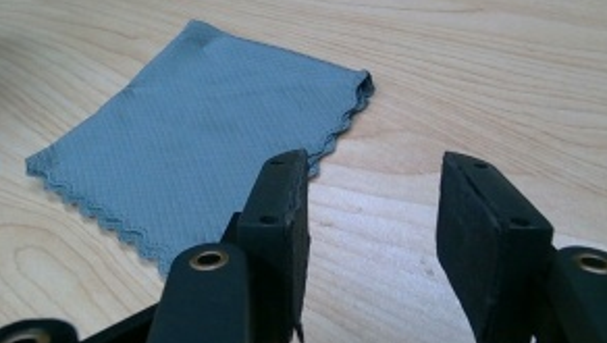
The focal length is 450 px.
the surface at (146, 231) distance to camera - 187 mm
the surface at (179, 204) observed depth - 192 mm
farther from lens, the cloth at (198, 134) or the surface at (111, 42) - the surface at (111, 42)
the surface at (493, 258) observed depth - 71 mm
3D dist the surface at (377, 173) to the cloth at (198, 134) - 89 mm
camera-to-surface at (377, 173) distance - 181 mm
